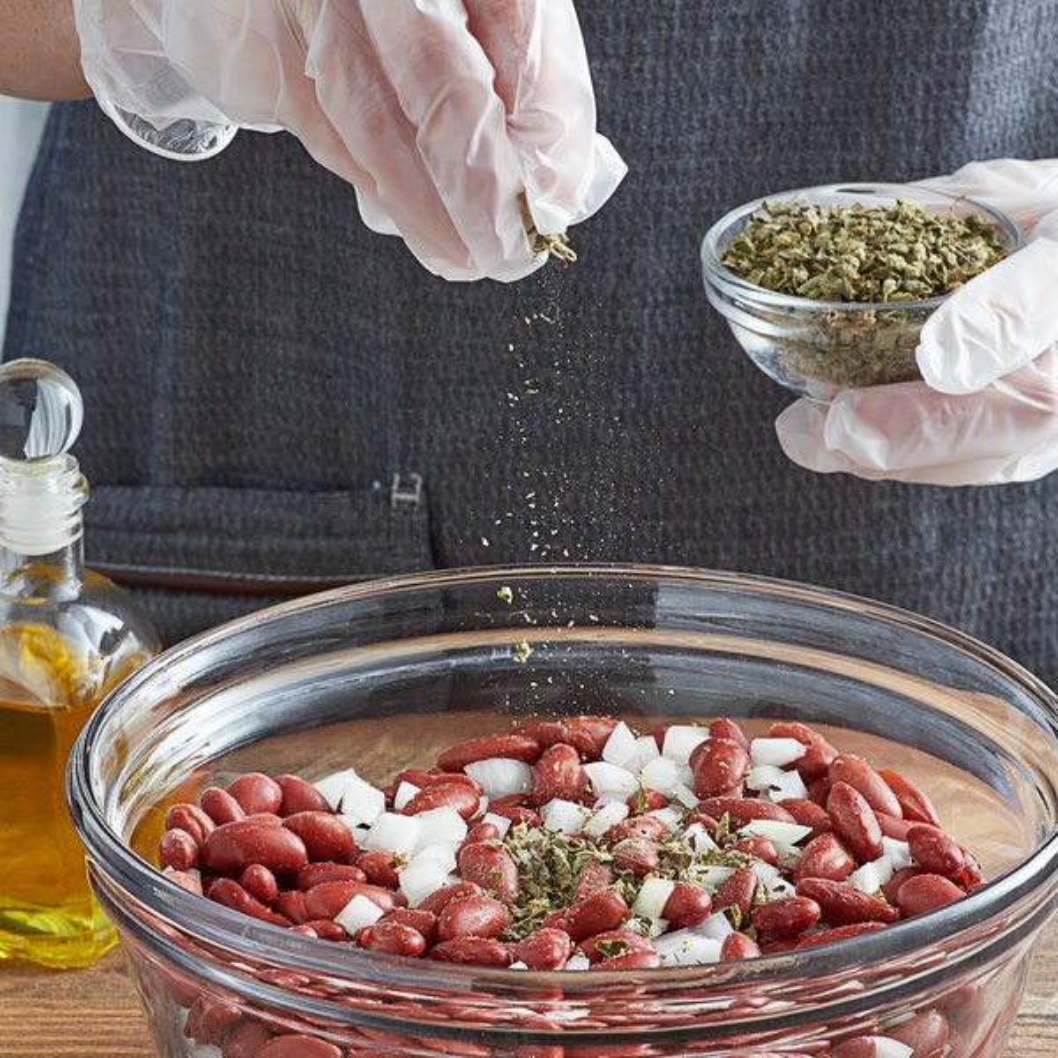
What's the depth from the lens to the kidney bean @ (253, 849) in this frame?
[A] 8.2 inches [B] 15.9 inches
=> B
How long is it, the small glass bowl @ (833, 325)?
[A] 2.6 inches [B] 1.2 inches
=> A
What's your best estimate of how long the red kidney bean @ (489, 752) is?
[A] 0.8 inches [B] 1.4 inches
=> A
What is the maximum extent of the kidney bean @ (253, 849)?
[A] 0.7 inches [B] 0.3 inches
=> A
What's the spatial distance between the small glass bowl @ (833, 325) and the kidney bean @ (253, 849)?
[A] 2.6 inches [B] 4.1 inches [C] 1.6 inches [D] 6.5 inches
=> D
